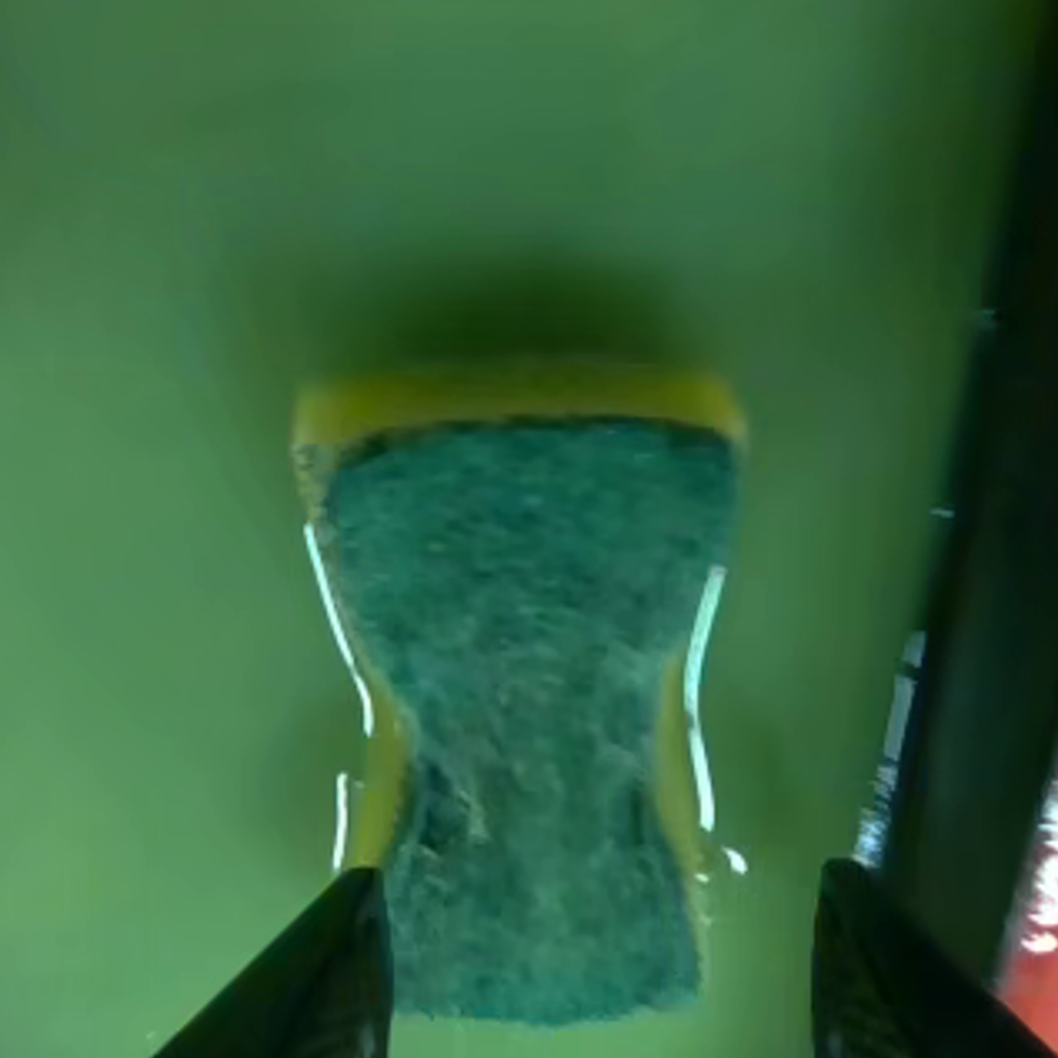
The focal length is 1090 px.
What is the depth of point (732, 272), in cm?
14.7
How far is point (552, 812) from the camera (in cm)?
14.7
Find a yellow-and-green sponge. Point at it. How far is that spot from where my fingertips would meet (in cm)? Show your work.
Where the fingertips would meet: at (599, 923), depth ~ 9.5 cm
Yellow-and-green sponge: at (535, 705), depth ~ 14.0 cm
Ahead = object depth - fingertip depth = 14.0 - 9.5 = 4.5 cm
Right of the fingertips ~ -0.9 cm
Down from the fingertips ~ -1.2 cm
Distance = sqrt(ahead**2 + right**2 + down**2) = sqrt(4.5**2 + (-0.9)**2 + (-1.2)**2) = 4.7 cm
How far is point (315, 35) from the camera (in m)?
0.133
